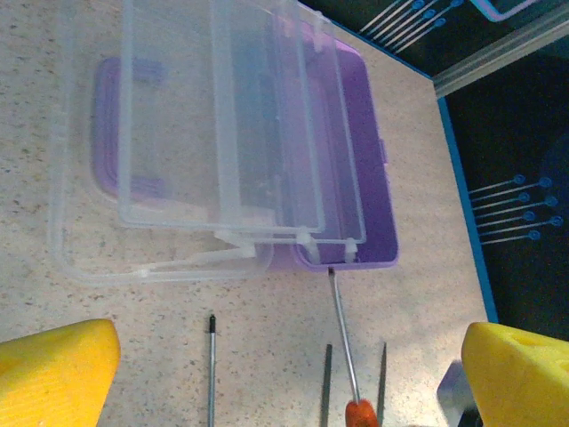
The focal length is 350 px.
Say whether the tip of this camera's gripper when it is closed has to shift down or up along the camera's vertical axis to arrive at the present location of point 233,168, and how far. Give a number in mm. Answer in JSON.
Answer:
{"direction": "up", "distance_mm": 61}

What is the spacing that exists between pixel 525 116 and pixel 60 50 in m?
0.76

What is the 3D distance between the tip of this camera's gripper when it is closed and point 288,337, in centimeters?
26.7

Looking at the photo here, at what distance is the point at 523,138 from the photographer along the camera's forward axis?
2.182 ft

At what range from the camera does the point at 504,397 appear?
0.252 feet

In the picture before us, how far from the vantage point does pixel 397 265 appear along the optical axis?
0.49 meters

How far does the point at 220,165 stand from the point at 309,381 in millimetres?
251

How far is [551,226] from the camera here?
2.051 ft

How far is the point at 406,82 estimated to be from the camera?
0.66 metres

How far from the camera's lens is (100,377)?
0.09 meters

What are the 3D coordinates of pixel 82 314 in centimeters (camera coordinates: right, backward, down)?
(-14.1, -23.9, 7.1)

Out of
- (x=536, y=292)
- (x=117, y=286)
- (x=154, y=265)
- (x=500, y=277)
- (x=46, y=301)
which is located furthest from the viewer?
(x=500, y=277)

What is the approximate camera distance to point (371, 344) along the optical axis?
0.42 m

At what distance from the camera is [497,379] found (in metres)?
0.08

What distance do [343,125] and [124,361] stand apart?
26.5cm

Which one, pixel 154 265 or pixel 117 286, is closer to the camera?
pixel 117 286

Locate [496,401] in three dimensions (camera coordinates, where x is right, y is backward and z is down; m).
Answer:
(0.049, -0.079, 0.044)

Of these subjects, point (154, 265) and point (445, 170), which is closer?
point (154, 265)

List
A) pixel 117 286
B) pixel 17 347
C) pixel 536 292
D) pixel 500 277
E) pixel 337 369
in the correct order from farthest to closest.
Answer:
pixel 500 277 > pixel 536 292 > pixel 337 369 > pixel 117 286 > pixel 17 347

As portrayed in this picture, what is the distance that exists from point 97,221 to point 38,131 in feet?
0.25

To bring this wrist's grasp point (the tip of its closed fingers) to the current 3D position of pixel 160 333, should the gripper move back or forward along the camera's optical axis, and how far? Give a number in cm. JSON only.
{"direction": "forward", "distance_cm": 17.6}

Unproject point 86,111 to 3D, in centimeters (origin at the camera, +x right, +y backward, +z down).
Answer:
(-15.8, -27.3, -8.1)

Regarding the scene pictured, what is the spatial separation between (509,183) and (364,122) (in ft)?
1.45

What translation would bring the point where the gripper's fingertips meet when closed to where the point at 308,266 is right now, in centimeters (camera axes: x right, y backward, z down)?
(1.9, -19.4, 1.0)

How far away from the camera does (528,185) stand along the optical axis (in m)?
0.66

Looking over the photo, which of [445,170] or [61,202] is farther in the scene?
[445,170]

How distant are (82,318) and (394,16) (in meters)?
0.62
